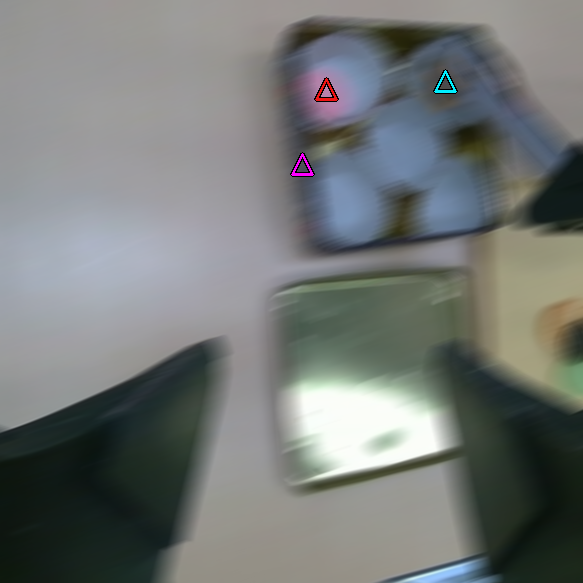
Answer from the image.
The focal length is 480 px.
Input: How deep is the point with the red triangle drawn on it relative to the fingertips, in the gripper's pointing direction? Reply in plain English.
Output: 28.7 centimetres forward.
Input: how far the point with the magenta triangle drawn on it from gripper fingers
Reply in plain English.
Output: I'd put it at 23.6 centimetres.
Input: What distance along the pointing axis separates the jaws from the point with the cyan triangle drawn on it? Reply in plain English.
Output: About 27.1 centimetres.
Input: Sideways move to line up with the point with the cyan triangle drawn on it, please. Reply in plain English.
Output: About 8.2 centimetres right.
